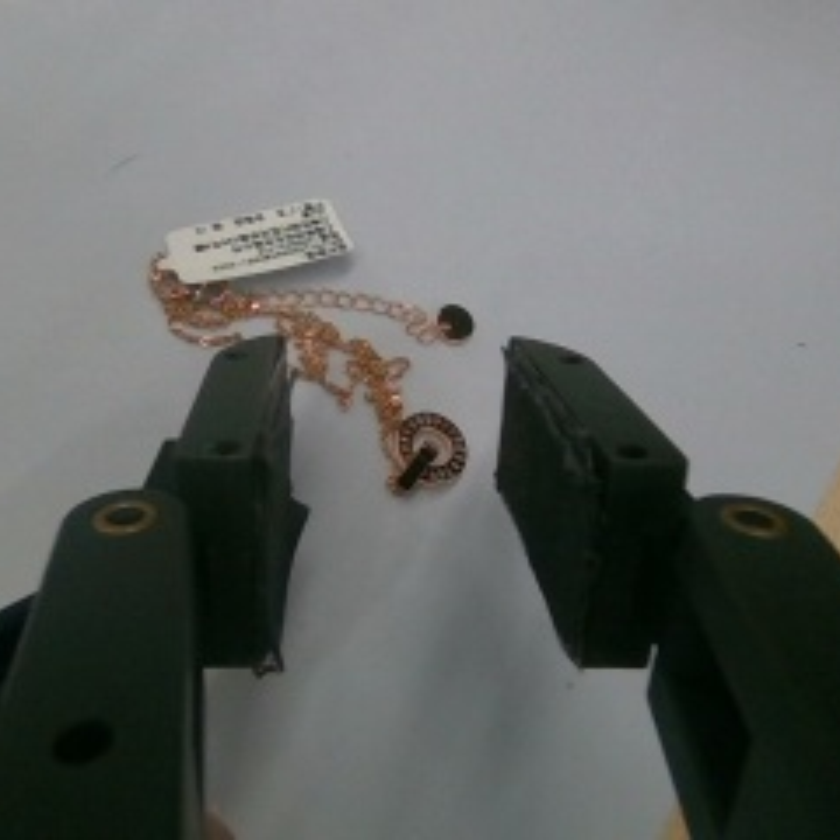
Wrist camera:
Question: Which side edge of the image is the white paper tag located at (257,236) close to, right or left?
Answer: left

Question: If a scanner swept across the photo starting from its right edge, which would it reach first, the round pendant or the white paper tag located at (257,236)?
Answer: the round pendant

